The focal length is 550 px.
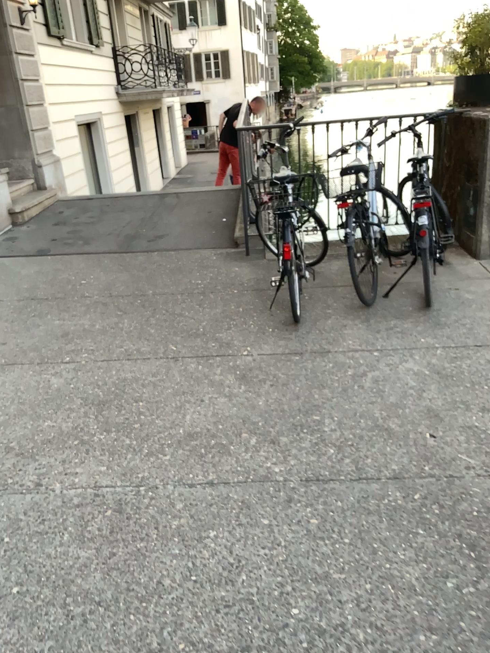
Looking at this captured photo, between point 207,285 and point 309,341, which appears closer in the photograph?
point 309,341

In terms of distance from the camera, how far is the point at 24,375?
3.12 meters

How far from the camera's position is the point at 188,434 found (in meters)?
2.48

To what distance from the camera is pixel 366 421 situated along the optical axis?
249 centimetres

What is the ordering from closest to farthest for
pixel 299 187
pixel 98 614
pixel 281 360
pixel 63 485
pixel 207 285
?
pixel 98 614, pixel 63 485, pixel 281 360, pixel 299 187, pixel 207 285

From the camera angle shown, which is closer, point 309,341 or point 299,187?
point 309,341

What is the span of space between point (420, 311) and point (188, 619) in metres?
2.61

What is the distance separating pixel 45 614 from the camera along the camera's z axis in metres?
1.66

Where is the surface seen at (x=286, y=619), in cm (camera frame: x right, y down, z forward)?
(12, 85, 160)

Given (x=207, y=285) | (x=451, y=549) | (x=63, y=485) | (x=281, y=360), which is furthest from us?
(x=207, y=285)

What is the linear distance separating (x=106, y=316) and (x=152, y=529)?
2.16 m

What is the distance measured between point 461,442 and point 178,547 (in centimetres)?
124

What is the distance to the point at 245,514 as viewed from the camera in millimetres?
2006

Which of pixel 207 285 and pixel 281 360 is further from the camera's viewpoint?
pixel 207 285

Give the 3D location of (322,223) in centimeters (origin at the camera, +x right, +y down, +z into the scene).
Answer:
(52, -69, 372)

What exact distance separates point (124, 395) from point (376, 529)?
4.76 ft

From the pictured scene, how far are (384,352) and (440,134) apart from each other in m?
2.56

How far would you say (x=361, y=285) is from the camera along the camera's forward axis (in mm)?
4099

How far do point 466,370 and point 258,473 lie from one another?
1.33 meters

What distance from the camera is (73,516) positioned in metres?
2.04

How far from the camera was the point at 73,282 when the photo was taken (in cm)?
460

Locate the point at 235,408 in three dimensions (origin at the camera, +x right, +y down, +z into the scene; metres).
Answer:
(-0.05, 0.39, 2.65)

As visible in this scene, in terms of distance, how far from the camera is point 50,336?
3.60 m
